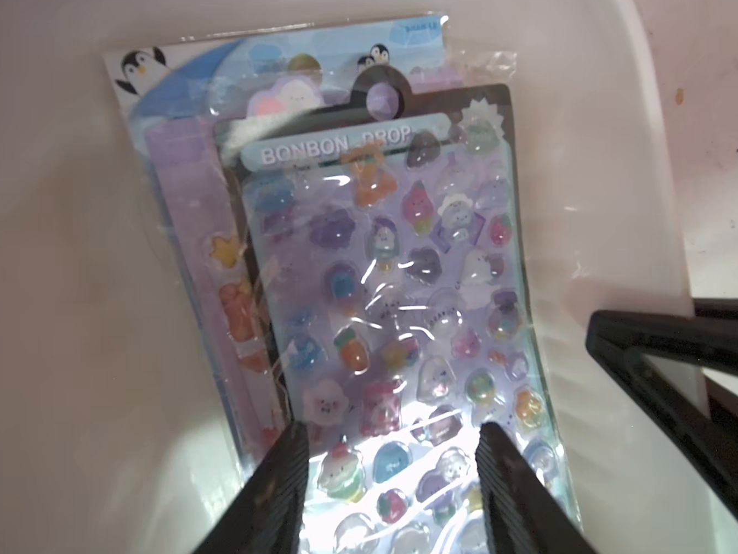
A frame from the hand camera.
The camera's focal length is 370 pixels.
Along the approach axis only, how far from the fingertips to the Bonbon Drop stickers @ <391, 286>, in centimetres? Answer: 4.0 centimetres in the pointing direction.
